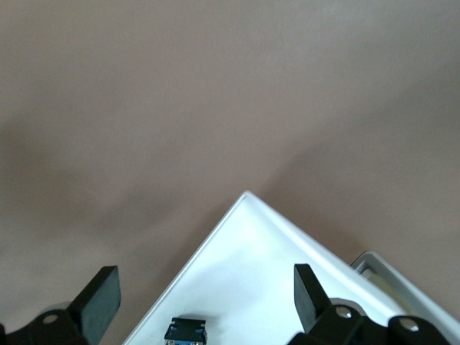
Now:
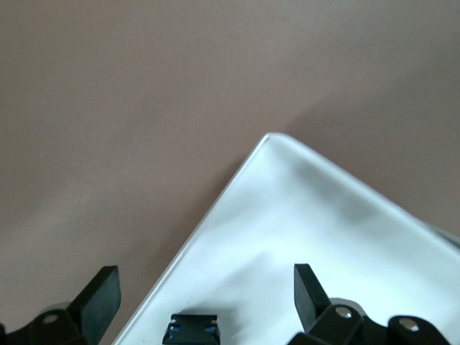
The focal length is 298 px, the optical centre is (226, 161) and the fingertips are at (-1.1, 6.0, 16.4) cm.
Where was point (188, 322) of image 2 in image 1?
[184, 324]
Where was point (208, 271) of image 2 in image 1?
[200, 288]
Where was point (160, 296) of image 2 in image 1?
[165, 303]
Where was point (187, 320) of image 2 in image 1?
[183, 323]
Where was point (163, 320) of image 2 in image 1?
[166, 321]
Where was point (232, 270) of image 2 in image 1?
[217, 288]
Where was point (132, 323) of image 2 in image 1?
[143, 322]
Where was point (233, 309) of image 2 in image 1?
[218, 317]
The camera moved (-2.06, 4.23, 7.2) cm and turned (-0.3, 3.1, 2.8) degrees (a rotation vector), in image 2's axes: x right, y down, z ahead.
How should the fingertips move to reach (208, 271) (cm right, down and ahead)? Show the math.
Match in image 1: (200, 288)
Lens distortion: small
With the camera's turn undone = (200, 288) rotated by (0.3, -3.1, -2.8) degrees = (190, 288)
Disparity in x = 190 - 208 = -18 px
Pixels from centre = 190 - 226 = -36 px
Depth = (focal length * move right - pixels from centre * move ahead) / disparity = (298 * (-2.06) - (-36) * 7.2) / (-18) = (-613.88 - (-259.2)) / (-18) = -354.68 / (-18) = 19.7 cm
Right of the camera = (x - centre x) * depth / focal length = (208 - 226) * 19.7 / 298 = -1.2 cm
Down from the camera = (y - centre y) * depth / focal length = (271 - 161) * 19.7 / 298 = 7.3 cm
Offset = (right, down, depth) - fingertips = (-1.2, 7.3, 19.7) - (-1.1, 6.0, 16.4) = (-0.1, 1.3, 3.3) cm
Would the fingertips close on that exact spot? no
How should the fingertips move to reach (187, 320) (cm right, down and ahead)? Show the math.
Match in image 1: (183, 323)
Lens distortion: small
With the camera's turn undone = (183, 323) rotated by (0.3, -3.1, -2.8) degrees = (175, 325)
Disparity in x = 175 - 187 = -12 px
Pixels from centre = 175 - 226 = -51 px
Depth = (focal length * move right - pixels from centre * move ahead) / disparity = (298 * (-2.06) - (-51) * 7.2) / (-12) = (-613.88 - (-367.2)) / (-12) = -246.68 / (-12) = 20.6 cm
Right of the camera = (x - centre x) * depth / focal length = (187 - 226) * 20.6 / 298 = -2.7 cm
Down from the camera = (y - centre y) * depth / focal length = (320 - 161) * 20.6 / 298 = 11.0 cm
Offset = (right, down, depth) - fingertips = (-2.7, 11.0, 20.6) - (-1.1, 6.0, 16.4) = (-1.6, 5.0, 4.2) cm
Would the fingertips close on that exact spot? no
